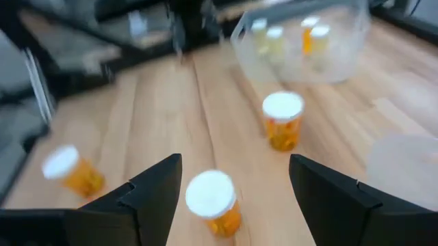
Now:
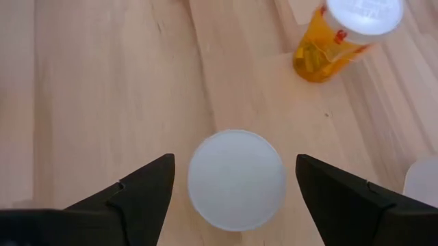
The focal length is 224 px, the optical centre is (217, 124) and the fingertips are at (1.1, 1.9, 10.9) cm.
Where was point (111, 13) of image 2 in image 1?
[166, 131]
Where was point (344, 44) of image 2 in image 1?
[276, 125]
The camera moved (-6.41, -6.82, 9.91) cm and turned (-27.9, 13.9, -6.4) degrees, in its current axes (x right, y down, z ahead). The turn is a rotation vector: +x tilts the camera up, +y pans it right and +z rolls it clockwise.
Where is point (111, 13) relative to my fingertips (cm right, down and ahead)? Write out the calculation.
In image 1: (166, 131)
Lens distortion: small, but the shift is too small to rely on once the turn is undone
Depth ~ 20.7 cm
Right of the camera ~ -9.9 cm
Down from the camera ~ -10.4 cm
Offset = (right, down, depth) - fingertips = (-9.9, -10.4, 20.7) - (1.1, 1.9, 10.9) = (-11.0, -12.3, 9.8) cm
Between the fingers? no
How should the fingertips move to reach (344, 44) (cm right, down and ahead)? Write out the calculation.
In image 1: (276, 125)
Lens distortion: small
Without the rotation = (276, 125) rotated by (27.9, -13.9, 6.4) degrees = (229, 13)
Shift in x = 229 - 344 = -115 px
Pixels from centre = 229 - 217 = 12 px
Depth = (focal length * move right - pixels from centre * move ahead) / shift = (224 * (-6.41) - 12 * 9.91) / (-115) = (-1435.84 - 118.92) / (-115) = -1554.76 / (-115) = 13.5 cm
Right of the camera = (x - centre x) * depth / focal length = (344 - 217) * 13.5 / 224 = 7.7 cm
Down from the camera = (y - centre y) * depth / focal length = (44 - 124) * 13.5 / 224 = -4.8 cm
Offset = (right, down, depth) - fingertips = (7.7, -4.8, 13.5) - (1.1, 1.9, 10.9) = (6.6, -6.7, 2.6) cm
Between the fingers? no
